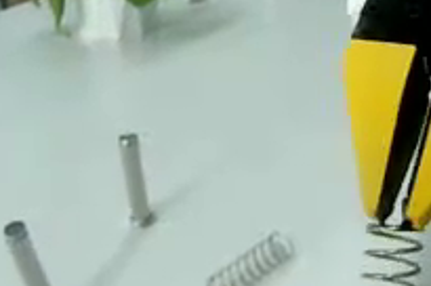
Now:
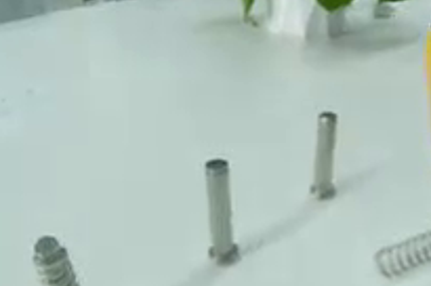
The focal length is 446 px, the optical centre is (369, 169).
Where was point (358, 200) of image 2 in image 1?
[181, 220]
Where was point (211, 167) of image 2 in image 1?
[10, 232]
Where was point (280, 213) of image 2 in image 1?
[106, 252]
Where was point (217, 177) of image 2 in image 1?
[19, 243]
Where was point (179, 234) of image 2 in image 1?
out of view
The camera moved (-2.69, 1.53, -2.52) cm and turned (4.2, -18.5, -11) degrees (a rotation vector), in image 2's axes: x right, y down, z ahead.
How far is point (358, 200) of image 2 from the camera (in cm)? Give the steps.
Same point in image 1: (181, 220)
Lens distortion: too large to triangulate
Depth ≈ 30.5 cm
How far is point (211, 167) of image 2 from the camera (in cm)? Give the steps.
Same point in image 1: (10, 232)
Lens distortion: too large to triangulate
Depth ≈ 20.8 cm
